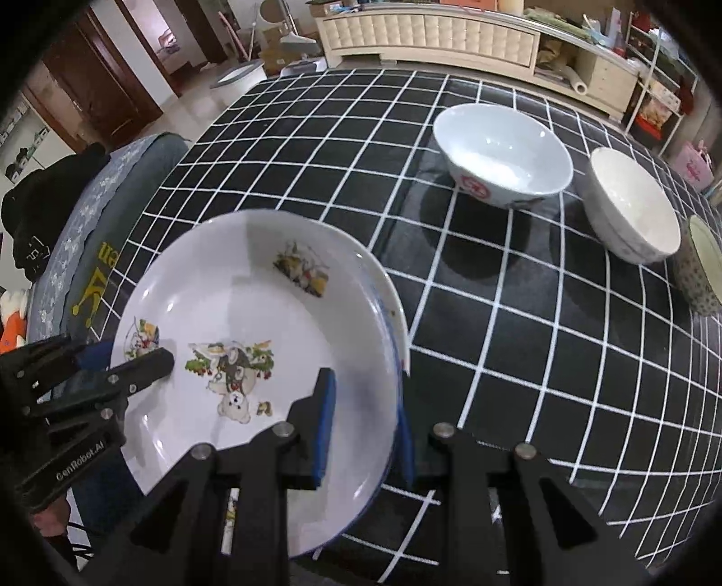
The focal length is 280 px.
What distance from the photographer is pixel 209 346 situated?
0.14 meters

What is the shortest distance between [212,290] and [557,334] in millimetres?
232

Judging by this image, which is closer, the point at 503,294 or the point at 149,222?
the point at 503,294

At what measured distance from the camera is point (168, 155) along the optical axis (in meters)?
0.47

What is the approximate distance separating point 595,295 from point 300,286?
0.22m

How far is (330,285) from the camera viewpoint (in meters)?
0.12

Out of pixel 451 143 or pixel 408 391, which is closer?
pixel 408 391

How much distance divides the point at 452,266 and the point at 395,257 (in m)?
0.04

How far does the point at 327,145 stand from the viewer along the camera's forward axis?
26.0cm

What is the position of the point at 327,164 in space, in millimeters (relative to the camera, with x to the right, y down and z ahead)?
(-34, -141, 248)

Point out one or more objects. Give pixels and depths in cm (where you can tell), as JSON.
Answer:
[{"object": "white grid", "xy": [518, 338], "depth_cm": 16.6}, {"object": "plain white bowl", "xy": [632, 211]}, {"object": "grey cover", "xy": [104, 216]}, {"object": "patterned bowl", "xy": [701, 266]}]

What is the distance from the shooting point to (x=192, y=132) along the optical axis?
4.007 ft

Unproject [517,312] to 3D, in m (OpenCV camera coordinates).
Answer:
(0.110, 0.004, 0.172)

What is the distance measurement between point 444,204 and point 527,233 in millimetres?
74

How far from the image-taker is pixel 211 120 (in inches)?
47.63

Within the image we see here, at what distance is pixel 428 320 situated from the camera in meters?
0.18

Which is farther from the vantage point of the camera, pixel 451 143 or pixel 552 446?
pixel 451 143

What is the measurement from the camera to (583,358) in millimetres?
151
